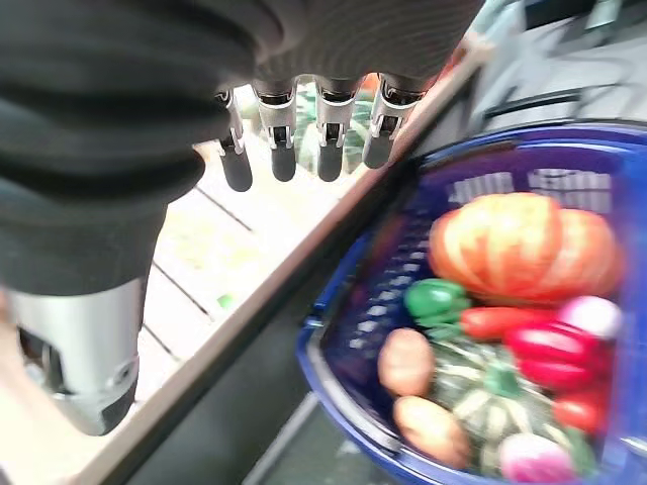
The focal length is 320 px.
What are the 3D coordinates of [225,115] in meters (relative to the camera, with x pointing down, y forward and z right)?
(-0.029, 0.066, -0.017)

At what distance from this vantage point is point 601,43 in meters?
1.029

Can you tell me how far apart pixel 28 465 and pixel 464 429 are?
1.608 feet

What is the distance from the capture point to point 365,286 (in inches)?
17.97

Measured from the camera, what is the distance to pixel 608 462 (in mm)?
209

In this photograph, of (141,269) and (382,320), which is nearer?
(141,269)

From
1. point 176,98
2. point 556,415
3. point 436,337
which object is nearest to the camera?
point 176,98

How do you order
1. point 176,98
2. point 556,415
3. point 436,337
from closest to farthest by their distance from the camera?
1. point 176,98
2. point 556,415
3. point 436,337

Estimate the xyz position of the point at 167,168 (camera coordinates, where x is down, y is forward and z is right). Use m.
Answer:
(-0.017, 0.061, -0.027)

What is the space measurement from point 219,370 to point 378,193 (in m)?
0.335

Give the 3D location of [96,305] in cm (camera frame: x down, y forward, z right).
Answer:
(0.9, 6.6, -4.3)

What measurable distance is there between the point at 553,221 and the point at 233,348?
1.396ft

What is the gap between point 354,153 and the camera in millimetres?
464

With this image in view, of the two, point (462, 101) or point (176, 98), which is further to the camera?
point (462, 101)

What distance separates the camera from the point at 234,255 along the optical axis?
0.524m

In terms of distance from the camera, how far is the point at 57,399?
77 mm

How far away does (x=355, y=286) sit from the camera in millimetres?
437

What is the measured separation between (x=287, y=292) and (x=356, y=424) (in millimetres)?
171

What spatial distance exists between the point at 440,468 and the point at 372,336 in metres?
0.214

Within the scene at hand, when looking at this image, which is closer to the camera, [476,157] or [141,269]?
[141,269]

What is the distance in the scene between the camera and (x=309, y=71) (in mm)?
81

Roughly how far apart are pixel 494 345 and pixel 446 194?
0.833 ft

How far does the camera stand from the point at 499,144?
0.486 m
